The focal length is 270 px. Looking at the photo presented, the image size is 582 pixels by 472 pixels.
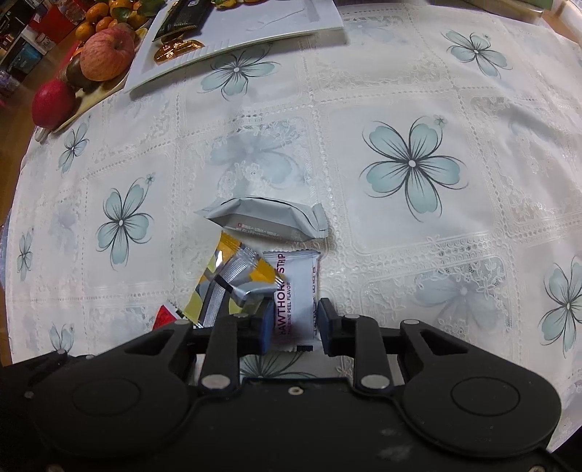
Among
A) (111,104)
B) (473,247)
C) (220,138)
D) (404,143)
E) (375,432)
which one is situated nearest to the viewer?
(375,432)

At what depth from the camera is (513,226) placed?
0.158 metres

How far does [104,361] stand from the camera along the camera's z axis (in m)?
0.054

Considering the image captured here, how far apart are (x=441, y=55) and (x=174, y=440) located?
0.317 meters

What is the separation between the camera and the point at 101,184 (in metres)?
0.232

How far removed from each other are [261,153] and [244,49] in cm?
14.0

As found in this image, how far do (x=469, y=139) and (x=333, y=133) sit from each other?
4.42 inches

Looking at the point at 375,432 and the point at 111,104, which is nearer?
the point at 375,432

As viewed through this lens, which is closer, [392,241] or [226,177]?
[392,241]

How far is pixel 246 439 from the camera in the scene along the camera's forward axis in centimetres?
4.0

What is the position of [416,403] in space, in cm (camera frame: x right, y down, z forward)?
(2.5, 3.5, 4.6)

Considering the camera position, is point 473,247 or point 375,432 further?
point 473,247

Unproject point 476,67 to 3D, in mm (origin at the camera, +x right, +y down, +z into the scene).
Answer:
(179, -171, 187)

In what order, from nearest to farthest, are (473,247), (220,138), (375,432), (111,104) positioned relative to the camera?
1. (375,432)
2. (473,247)
3. (220,138)
4. (111,104)

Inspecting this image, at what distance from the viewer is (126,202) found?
0.721ft

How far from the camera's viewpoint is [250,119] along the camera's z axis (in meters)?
0.210

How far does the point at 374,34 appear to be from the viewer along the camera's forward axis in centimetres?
21.3

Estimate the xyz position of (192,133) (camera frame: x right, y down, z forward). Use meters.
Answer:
(-0.095, -0.094, 0.220)

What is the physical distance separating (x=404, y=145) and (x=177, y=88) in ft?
0.763

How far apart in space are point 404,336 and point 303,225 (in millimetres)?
90

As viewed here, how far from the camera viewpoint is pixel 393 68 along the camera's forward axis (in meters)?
0.200

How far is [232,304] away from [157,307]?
0.091 m

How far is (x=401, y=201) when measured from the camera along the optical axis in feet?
0.580
